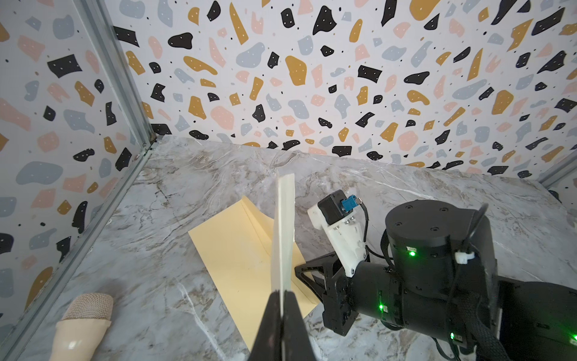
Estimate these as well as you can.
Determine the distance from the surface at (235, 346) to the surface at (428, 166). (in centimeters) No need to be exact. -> Approx. 67 cm.
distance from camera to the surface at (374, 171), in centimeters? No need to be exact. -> Approx. 55 cm.
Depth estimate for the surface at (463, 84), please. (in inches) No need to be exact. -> Approx. 18 in.
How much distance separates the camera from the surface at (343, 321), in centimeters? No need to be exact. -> Approx. 23 cm.
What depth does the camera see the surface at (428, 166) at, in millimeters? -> Approx. 623 mm.
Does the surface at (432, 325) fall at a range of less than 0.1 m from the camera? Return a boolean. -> False
